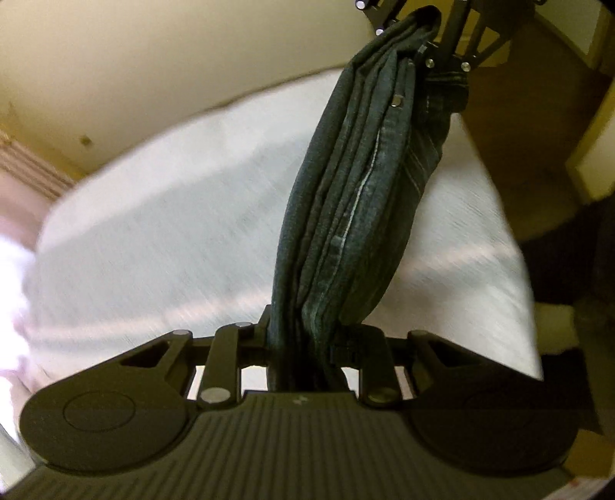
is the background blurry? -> yes, it's blurry
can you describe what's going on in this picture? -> a dark bluish-green piece of clothing with visible stitching is stretched between a black gripper in the foreground and another one at the top right. behind it is a blurry pale surface with whitish and greyish bands, and there's a brown floor off to the right.
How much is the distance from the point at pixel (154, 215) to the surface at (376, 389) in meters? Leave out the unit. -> 0.693
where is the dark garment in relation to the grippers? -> it's hanging between two grippers, one at the bottom of the view and another at the top right.
